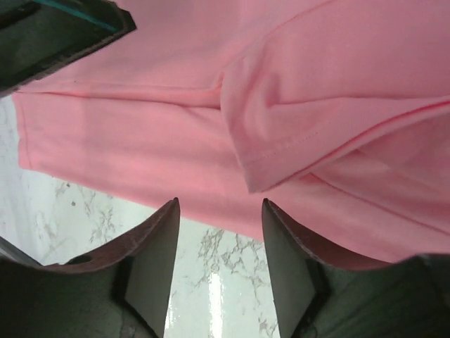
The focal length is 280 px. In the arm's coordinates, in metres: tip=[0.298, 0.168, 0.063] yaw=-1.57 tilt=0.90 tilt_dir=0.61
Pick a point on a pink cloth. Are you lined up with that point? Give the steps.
Pink cloth: at (311, 103)
Where the gripper would land if it went straight down: (247, 196)
Gap right in the picture ≈ 0.032 m
Gap up in the picture ≈ 0.056 m
Picture right, in the arm's axes = (cos(yaw), sin(yaw)) = (cos(-1.57), sin(-1.57)) = (0.001, -1.000)
Picture up, in the arm's axes = (-sin(yaw), cos(yaw)) = (1.000, 0.001)
Move = gap right · picture right + gap up · picture up = 0.032 · (0.001, -1.000) + 0.056 · (1.000, 0.001) = (0.056, -0.032) m
Target = tip + move = (0.298, 0.168) + (0.056, -0.032) = (0.354, 0.136) m
Length of the move = √(0.056² + (-0.032)²) = 0.064 m
Lined up (within 0.02 m)? 0.064 ≥ 0.02, so no
